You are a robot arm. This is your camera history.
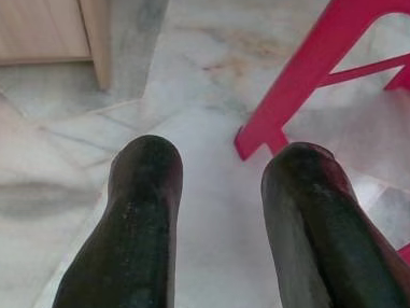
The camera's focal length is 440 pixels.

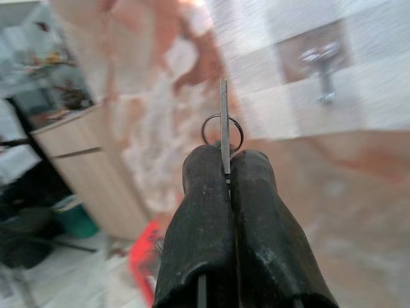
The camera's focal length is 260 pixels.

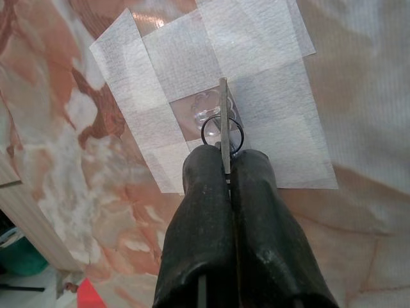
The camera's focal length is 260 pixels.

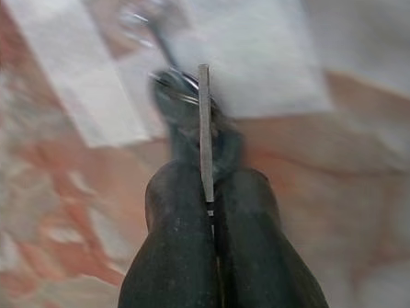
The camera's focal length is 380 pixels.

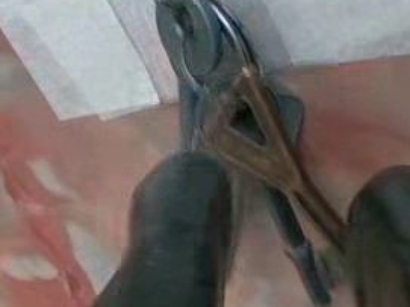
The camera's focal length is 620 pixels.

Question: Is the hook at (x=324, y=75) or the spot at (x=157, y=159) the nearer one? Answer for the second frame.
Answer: the hook at (x=324, y=75)

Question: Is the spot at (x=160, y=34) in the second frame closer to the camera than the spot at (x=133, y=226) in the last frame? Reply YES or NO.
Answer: NO

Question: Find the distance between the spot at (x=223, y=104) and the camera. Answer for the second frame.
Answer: approx. 5.1in

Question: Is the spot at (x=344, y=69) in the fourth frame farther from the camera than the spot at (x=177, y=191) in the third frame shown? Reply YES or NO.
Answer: NO

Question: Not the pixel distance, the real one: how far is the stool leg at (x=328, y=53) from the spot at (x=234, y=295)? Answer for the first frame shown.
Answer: approx. 13.7in

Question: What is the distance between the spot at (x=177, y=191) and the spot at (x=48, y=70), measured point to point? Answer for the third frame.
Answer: approx. 4.7in

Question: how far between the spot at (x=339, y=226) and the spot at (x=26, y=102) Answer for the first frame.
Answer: approx. 27.6in

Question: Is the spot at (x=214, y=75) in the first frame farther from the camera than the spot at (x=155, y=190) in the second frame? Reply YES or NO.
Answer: YES

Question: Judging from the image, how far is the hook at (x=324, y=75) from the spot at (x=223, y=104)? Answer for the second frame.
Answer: approx. 2.4in

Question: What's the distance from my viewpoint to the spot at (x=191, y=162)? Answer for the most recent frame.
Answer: approx. 4.4in

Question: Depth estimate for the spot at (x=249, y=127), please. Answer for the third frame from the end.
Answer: approx. 5.3in

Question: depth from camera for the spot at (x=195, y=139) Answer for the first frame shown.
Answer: approx. 27.5in

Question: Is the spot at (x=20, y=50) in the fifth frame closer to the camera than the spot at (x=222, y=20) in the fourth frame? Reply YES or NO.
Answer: NO

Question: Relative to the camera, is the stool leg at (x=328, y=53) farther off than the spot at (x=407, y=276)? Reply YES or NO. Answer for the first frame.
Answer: YES

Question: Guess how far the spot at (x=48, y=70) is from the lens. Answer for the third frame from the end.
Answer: approx. 6.9in

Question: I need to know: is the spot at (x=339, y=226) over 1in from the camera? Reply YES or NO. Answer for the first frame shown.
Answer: YES

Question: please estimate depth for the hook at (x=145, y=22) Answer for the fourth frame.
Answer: approx. 5.6in

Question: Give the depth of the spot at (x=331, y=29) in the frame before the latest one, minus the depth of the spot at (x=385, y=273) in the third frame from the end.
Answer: -0.9in

